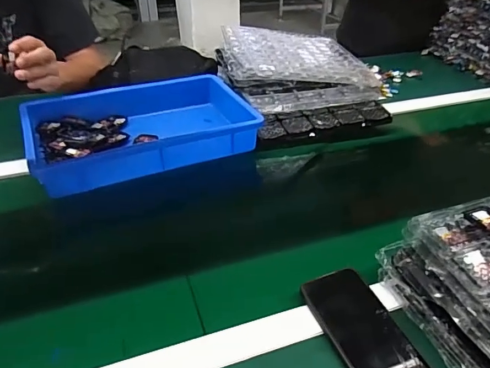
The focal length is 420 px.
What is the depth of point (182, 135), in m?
0.730
